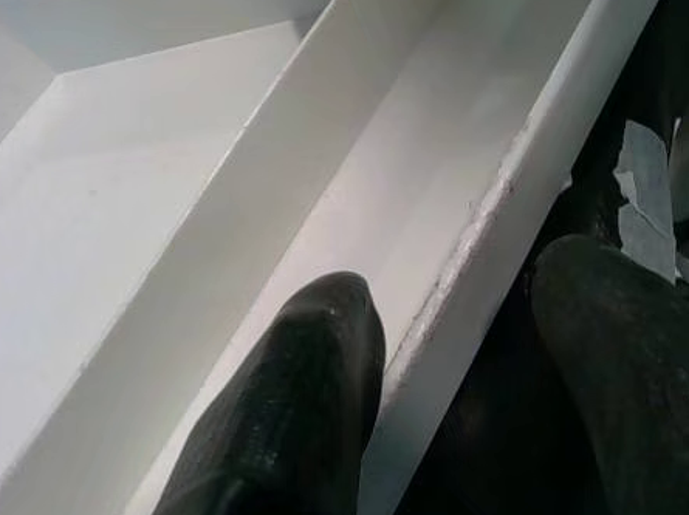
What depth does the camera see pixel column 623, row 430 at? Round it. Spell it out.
Seven centimetres
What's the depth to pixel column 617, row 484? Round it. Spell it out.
Seven centimetres
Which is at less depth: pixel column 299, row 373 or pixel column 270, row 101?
Pixel column 299, row 373
